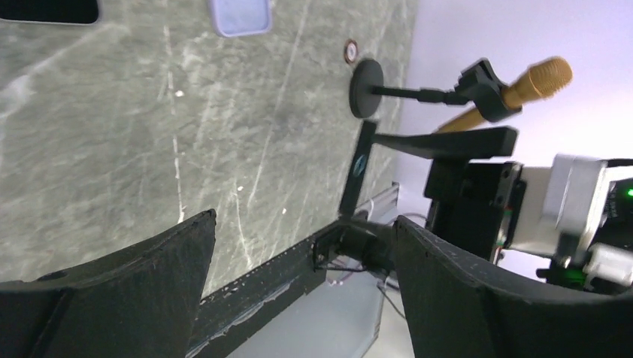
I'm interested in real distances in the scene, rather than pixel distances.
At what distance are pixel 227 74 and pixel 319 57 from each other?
0.569 ft

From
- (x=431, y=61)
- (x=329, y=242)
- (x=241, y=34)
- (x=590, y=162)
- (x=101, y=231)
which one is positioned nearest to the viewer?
(x=590, y=162)

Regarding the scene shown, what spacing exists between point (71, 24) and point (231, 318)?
1.289 ft

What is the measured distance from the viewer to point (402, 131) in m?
0.839

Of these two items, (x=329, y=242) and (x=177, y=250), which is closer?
(x=177, y=250)

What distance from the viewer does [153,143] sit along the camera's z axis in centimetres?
31.3

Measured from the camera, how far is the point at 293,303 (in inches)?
23.38

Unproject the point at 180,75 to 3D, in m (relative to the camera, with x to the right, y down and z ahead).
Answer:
(-0.134, -0.101, 0.317)

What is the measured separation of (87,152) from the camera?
26.8 cm

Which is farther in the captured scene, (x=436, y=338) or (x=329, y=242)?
(x=329, y=242)

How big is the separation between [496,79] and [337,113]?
9.70 inches

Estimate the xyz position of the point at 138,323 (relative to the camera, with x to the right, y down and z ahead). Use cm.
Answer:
(-4.7, 3.8, 8.5)

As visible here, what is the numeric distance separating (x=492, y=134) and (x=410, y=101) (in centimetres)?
60.6

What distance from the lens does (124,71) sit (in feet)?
0.905

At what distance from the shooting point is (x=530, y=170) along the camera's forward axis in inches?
9.09

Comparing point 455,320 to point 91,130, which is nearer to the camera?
point 455,320

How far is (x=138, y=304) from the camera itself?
8.4 cm

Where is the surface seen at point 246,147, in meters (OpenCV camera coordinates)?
(-0.088, -0.039, 0.411)

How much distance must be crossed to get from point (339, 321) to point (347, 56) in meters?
0.615

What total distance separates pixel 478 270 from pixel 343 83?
19.93 inches

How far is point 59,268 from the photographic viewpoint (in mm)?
272

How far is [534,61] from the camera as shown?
2.132 feet

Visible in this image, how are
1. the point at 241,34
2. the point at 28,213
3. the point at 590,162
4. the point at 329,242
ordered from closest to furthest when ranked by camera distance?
the point at 590,162
the point at 28,213
the point at 241,34
the point at 329,242
